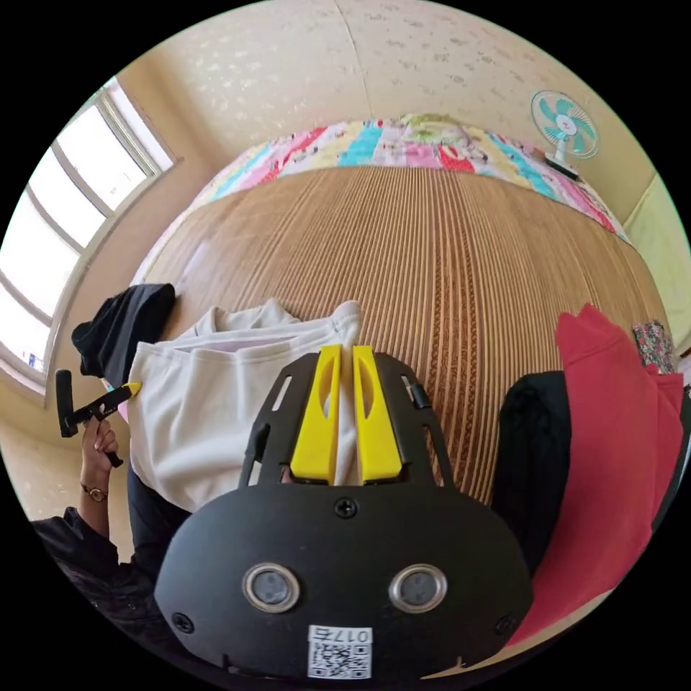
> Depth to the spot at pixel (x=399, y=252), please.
Around 29.1 cm.
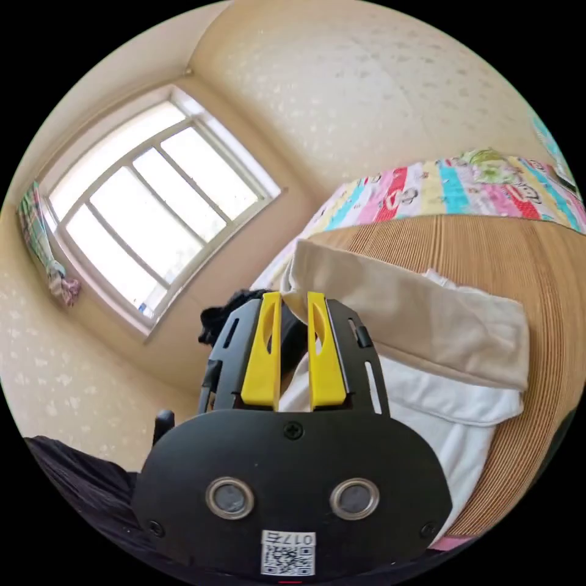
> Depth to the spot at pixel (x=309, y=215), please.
Around 157.9 cm.
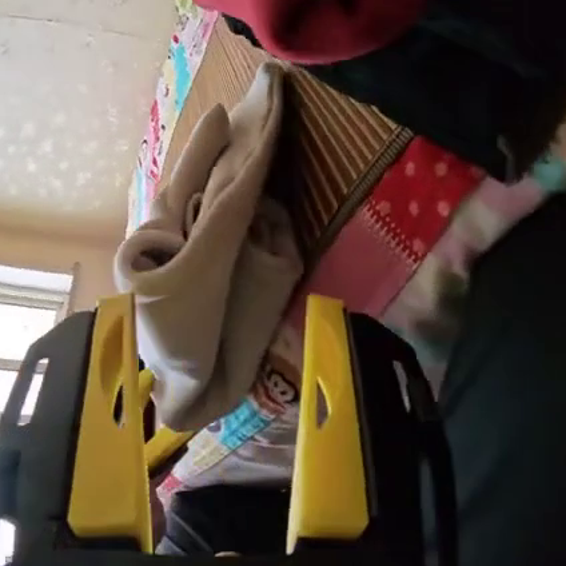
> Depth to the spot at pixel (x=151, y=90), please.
Around 151.3 cm.
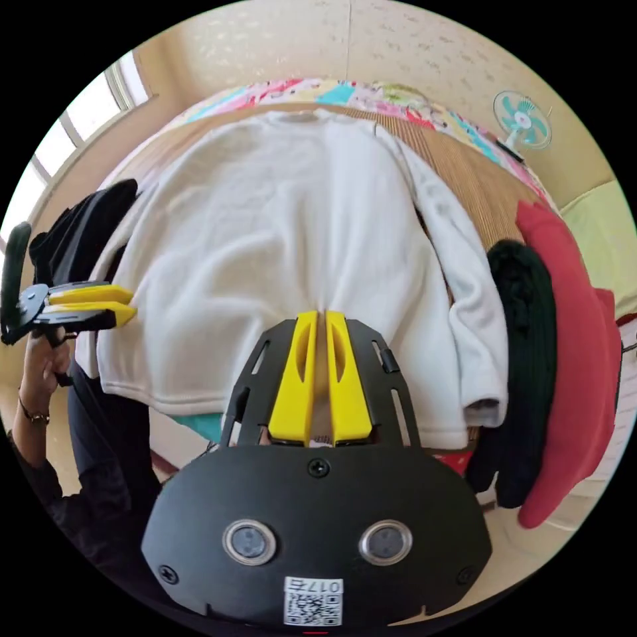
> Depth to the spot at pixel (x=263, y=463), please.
Around 4.4 cm.
